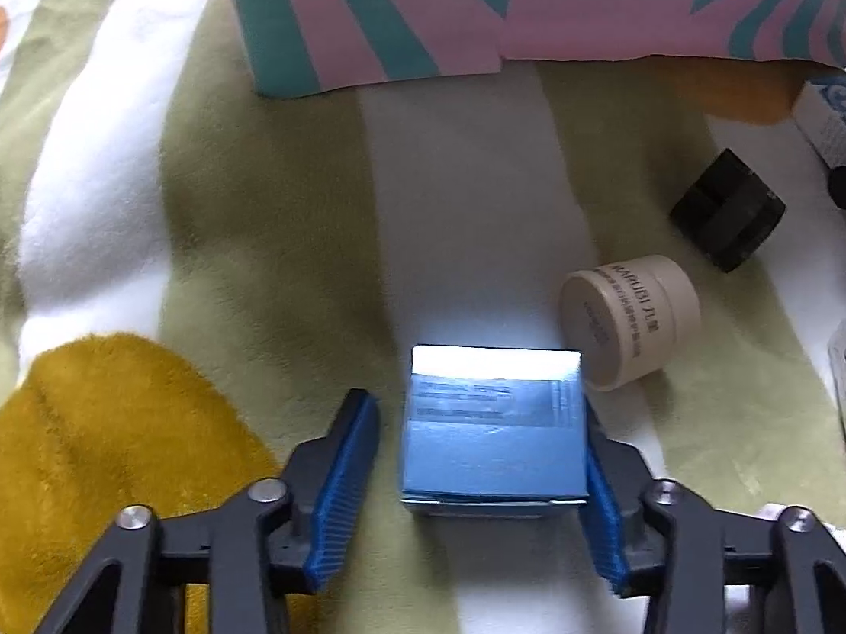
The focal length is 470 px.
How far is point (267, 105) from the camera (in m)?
0.14
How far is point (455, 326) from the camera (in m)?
0.13
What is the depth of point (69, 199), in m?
0.12
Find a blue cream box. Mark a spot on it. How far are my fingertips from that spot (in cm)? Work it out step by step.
Where the fingertips would meet: at (468, 407), depth ≈ 13.1 cm
Blue cream box: at (495, 422), depth ≈ 9.0 cm
Ahead = object depth - fingertip depth = 9.0 - 13.1 = -4.1 cm
Right of the fingertips ≈ 0.5 cm
Down from the fingertips ≈ -0.8 cm
Distance = √(ahead² + right² + down²) = √((-4.1)² + 0.5² + (-0.8)²) = 4.2 cm
